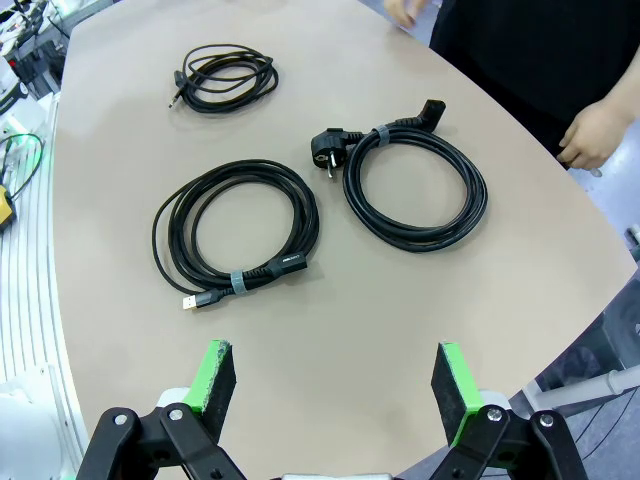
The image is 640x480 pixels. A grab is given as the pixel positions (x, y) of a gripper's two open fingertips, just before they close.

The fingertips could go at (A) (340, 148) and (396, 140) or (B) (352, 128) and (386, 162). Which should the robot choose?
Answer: B

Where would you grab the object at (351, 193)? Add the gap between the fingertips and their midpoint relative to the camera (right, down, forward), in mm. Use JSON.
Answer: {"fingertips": [[301, 160], [371, 173]], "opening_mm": 76, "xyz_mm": [15, -85, 374]}

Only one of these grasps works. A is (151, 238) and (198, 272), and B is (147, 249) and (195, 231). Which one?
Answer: B

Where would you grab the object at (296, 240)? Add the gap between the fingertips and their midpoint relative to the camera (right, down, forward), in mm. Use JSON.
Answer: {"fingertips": [[227, 255], [237, 315]], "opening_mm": 61, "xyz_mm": [-82, 33, 323]}

